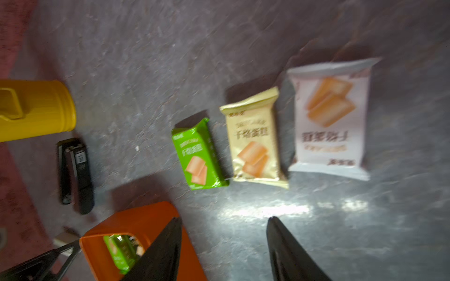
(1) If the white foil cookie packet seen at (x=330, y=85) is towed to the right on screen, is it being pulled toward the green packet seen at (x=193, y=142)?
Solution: No.
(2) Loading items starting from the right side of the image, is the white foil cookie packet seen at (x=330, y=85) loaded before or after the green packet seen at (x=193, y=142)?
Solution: Before.
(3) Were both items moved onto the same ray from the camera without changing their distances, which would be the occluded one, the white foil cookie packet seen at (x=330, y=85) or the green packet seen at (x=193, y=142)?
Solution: The green packet.
